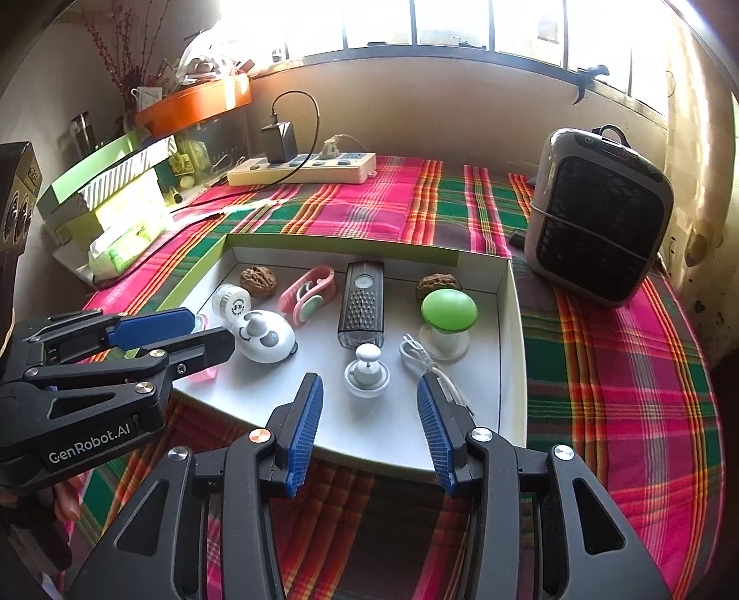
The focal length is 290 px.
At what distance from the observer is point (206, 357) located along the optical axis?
119 millimetres

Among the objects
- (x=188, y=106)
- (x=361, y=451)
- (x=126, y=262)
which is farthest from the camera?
(x=188, y=106)

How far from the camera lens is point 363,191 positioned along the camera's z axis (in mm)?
345

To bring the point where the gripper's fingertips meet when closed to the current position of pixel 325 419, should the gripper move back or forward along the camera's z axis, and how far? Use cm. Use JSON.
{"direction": "forward", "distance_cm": 2.0}

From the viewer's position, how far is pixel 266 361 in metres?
0.16

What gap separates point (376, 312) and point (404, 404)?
0.187ft

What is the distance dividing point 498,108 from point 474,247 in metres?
0.34

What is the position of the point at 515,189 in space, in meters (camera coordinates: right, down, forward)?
(0.217, -0.176, 0.351)

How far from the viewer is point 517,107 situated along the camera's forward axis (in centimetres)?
35.1

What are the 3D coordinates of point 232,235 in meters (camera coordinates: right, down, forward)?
(-0.122, -0.067, 0.230)

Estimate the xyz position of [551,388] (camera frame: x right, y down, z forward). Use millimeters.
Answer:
(117, 50, 149)

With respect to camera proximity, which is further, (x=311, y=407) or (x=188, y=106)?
(x=188, y=106)

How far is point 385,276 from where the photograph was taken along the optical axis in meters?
0.22

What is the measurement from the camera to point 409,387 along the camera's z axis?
160 mm

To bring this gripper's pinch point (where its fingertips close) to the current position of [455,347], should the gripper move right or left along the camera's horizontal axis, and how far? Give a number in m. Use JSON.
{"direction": "right", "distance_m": 0.054}

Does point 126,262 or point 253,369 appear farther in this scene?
point 126,262

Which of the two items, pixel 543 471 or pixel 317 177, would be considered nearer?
pixel 543 471

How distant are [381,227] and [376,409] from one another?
186 mm

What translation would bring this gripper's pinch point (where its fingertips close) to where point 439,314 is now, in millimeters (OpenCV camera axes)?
(39, -34, 27)

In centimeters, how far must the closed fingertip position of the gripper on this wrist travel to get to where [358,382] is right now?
2.4

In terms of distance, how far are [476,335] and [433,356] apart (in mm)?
35

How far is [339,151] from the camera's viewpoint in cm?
39.4

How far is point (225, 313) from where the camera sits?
0.18m

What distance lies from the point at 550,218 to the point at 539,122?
35.8 centimetres

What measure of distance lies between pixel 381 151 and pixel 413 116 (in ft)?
0.32

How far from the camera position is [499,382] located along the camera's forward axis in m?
0.15

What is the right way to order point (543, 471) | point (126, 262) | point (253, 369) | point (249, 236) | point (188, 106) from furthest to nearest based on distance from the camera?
point (188, 106) → point (126, 262) → point (249, 236) → point (253, 369) → point (543, 471)
